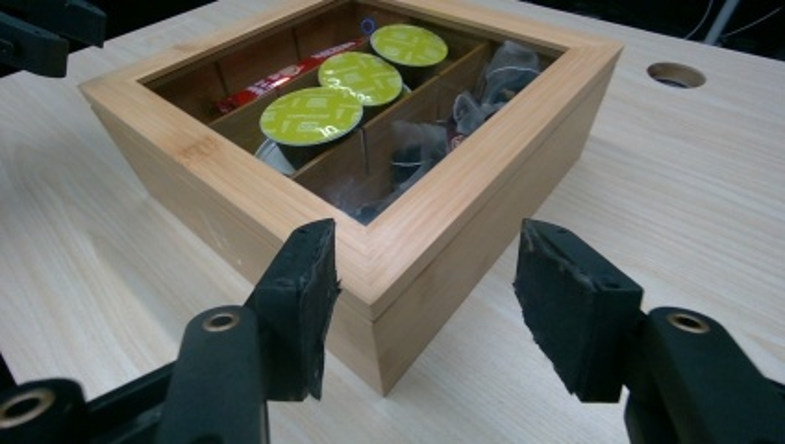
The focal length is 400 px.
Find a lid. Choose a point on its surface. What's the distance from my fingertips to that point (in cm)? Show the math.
Where the fingertips would meet: at (423, 245), depth ≈ 11.2 cm
Lid: at (315, 115), depth ≈ 20.8 cm
Ahead = object depth − fingertip depth = 20.8 − 11.2 = 9.6 cm
Right of the fingertips ≈ -4.8 cm
Down from the fingertips ≈ -6.1 cm
Total distance = √(ahead² + right² + down²) = √(9.6² + (-4.8)² + (-6.1)²) = 12.3 cm
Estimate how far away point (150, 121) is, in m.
0.20
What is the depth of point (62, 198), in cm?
29.5
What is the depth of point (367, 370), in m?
0.18
